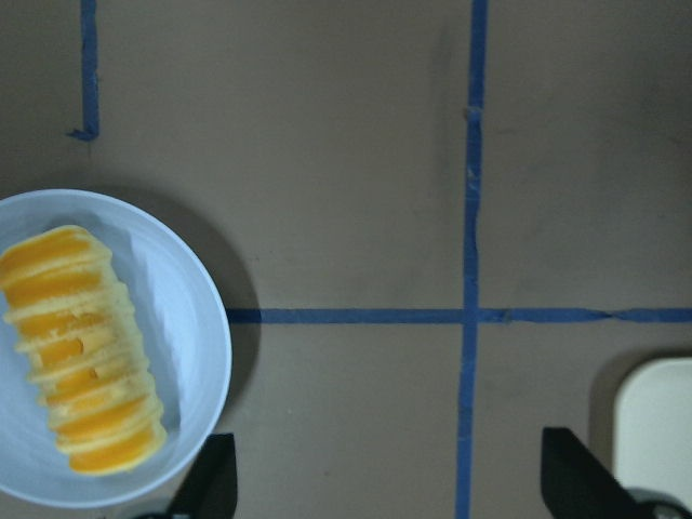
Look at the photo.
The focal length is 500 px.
[request] Are the camera and the surface at <41, 187> separated by more than 23 inches?
[reply] no
[request] Depth to the surface at <452, 225>, please. (in inches)
[reply] The surface at <452, 225> sits about 12.9 inches away.
[request] Which one's nearer, the surface at <376, 288> or the surface at <604, 494>?
[reply] The surface at <604, 494>.
[request] What's the distance to the surface at <622, 359> from the camera position (inches)?
[reply] I'd say 13.2 inches.
[request] How far away does the surface at <5, 351> sit from the point where this was shot (inches)?
[reply] Looks like 13.3 inches.
[request] Compute the depth of the surface at <197, 449> in camera coordinates. (in inches)
[reply] Depth: 12.4 inches.
[request] Measure the surface at <604, 494> to the surface at <376, 288>, straight line. (in inches)
[reply] ~8.9 inches
